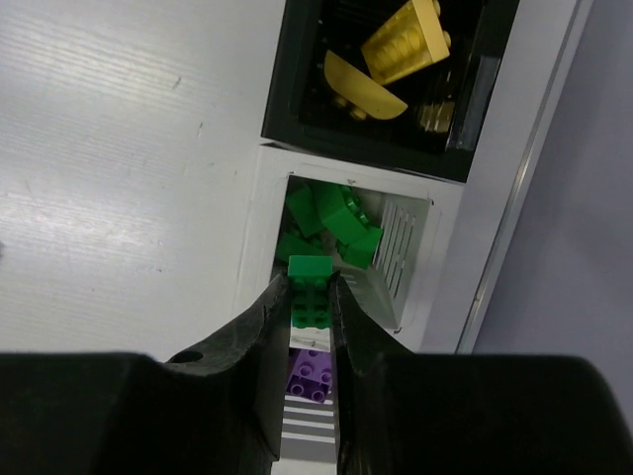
Using depth, how far is the surface at (262, 408) from the surface at (375, 54)? Answer: roughly 23.8 centimetres
Measure how far the purple lego near (315, 374) and the green lego near (311, 289) are from each other. Answer: roughly 15.4 centimetres
how far apart the surface at (262, 153) and the surface at (226, 284) Answer: roughly 17.7 centimetres
is the camera less than 40 centimetres away from the surface at (375, 54)
Return a boolean. Answer: true
